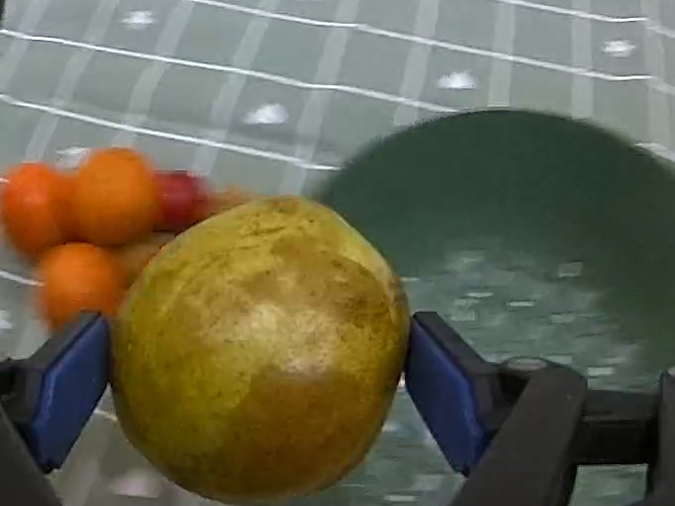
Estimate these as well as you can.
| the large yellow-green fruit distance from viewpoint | 0.119m. |
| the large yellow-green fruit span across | 0.056m. |
